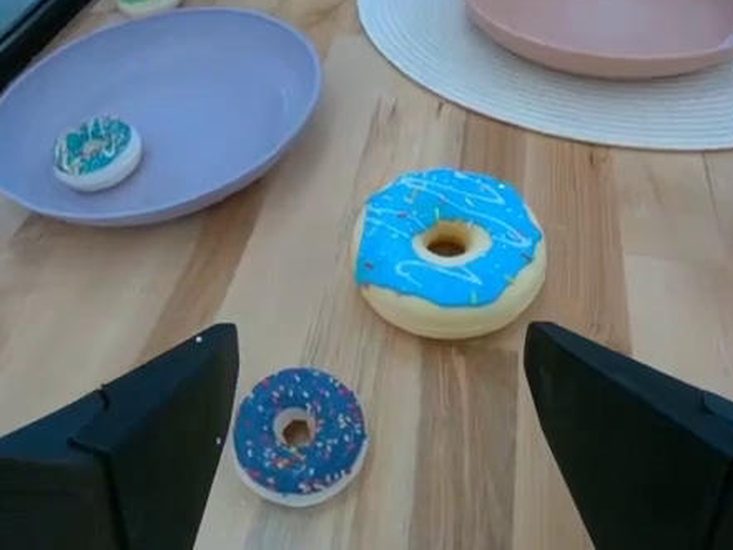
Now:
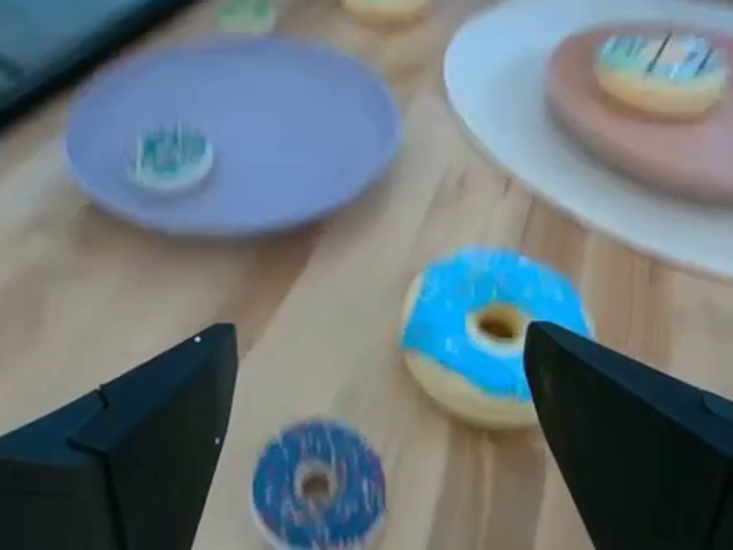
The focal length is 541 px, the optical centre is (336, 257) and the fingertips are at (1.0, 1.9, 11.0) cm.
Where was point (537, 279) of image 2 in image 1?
[480, 190]
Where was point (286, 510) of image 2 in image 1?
[269, 459]
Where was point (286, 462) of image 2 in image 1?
[262, 414]
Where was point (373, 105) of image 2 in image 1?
[290, 55]
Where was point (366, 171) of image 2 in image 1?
[294, 123]
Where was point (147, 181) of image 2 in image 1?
[77, 180]
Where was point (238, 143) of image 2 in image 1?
[162, 123]
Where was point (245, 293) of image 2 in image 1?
[199, 264]
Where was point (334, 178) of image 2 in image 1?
[262, 135]
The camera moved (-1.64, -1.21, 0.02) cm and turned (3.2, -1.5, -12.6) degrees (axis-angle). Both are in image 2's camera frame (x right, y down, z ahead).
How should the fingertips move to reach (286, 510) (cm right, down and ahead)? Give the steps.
In image 1: (269, 459)
Lens distortion: small
With the camera's turn undone = (269, 459) rotated by (-3.2, 1.5, 12.6) degrees = (235, 475)
Disparity in x = 235 - 286 = -51 px
Pixels from centre = 235 - 336 = -101 px
Depth = (focal length * move right - pixels from centre * move ahead) / disparity = (541 * (-1.64) - (-101) * 0.02) / (-51) = (-887.24 - (-2.02)) / (-51) = -885.22 / (-51) = 17.4 cm
Right of the camera = (x - centre x) * depth / focal length = (286 - 336) * 17.4 / 541 = -1.6 cm
Down from the camera = (y - centre y) * depth / focal length = (510 - 257) * 17.4 / 541 = 8.1 cm
From the fingertips = (right, down, depth) - fingertips = (-1.6, 8.1, 17.4) - (1.0, 1.9, 11.0) = (-2.6, 6.2, 6.4) cm
Between the fingers? no
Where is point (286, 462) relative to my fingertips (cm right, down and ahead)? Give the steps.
In image 1: (262, 414)
Lens distortion: small
With the camera's turn undone = (262, 414) rotated by (-3.2, 1.5, 12.6) degrees = (239, 428)
Disparity in x = 239 - 286 = -47 px
Pixels from centre = 239 - 336 = -97 px
Depth = (focal length * move right - pixels from centre * move ahead) / disparity = (541 * (-1.64) - (-97) * 0.02) / (-47) = (-887.24 - (-1.94)) / (-47) = -885.3 / (-47) = 18.8 cm
Right of the camera = (x - centre x) * depth / focal length = (286 - 336) * 18.8 / 541 = -1.7 cm
Down from the camera = (y - centre y) * depth / focal length = (462 - 257) * 18.8 / 541 = 7.1 cm
From the fingertips = (right, down, depth) - fingertips = (-1.7, 7.1, 18.8) - (1.0, 1.9, 11.0) = (-2.7, 5.2, 7.8) cm
Between the fingers? no
